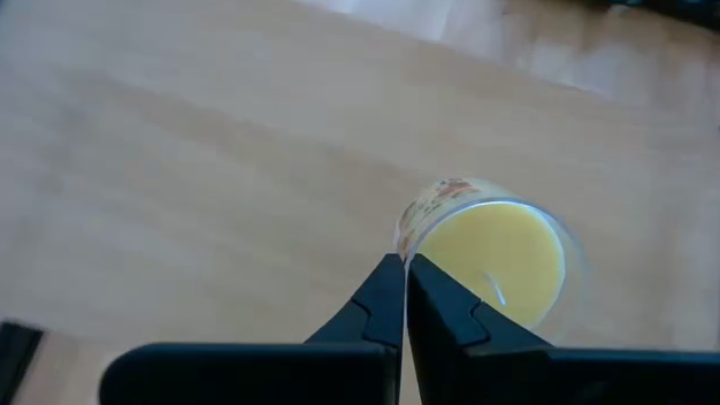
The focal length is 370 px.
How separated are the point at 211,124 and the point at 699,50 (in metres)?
0.50

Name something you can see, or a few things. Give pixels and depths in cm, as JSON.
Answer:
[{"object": "yellow candle", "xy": [491, 261], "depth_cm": 11.3}]

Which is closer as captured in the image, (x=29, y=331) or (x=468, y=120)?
(x=468, y=120)

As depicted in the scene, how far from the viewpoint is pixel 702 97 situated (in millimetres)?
382

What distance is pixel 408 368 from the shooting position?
172mm

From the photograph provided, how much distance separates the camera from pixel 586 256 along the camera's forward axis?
18.9 cm

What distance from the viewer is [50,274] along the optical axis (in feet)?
0.56

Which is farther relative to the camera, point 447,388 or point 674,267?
point 674,267

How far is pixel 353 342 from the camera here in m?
0.06

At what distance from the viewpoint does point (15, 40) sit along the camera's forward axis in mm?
190

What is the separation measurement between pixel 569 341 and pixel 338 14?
21.0 centimetres

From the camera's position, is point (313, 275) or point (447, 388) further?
point (313, 275)

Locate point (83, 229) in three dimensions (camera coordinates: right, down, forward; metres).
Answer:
(-0.129, 0.013, 0.175)

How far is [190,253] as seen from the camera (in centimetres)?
17.6

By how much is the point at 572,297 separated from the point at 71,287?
238mm

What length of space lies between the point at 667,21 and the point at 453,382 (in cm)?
51.8

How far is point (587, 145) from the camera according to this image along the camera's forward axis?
0.658 feet

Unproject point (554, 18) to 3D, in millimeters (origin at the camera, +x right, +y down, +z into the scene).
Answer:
(207, -195, 389)
